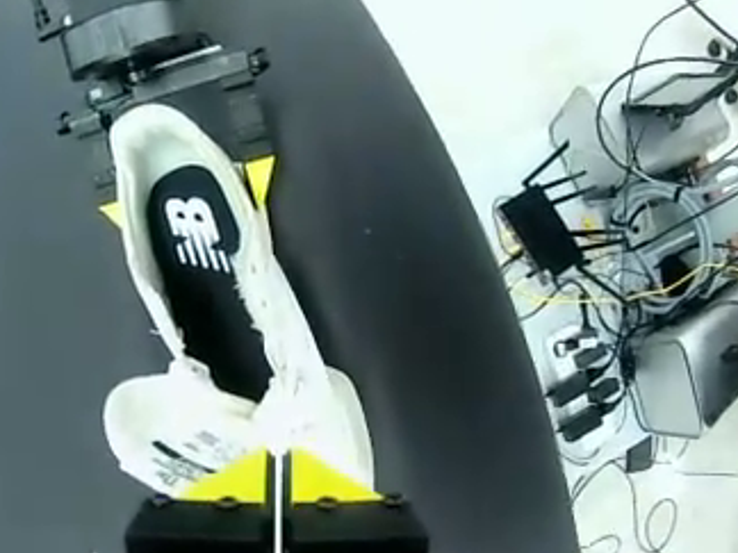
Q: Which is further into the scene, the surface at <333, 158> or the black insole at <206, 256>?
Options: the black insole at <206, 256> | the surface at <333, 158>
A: the surface at <333, 158>
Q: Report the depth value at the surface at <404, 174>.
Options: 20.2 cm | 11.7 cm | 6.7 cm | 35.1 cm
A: 35.1 cm
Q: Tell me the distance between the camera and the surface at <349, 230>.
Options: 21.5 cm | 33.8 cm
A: 33.8 cm
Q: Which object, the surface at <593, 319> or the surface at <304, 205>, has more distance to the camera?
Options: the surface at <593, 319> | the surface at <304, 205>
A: the surface at <593, 319>
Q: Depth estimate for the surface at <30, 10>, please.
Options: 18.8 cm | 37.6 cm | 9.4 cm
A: 37.6 cm
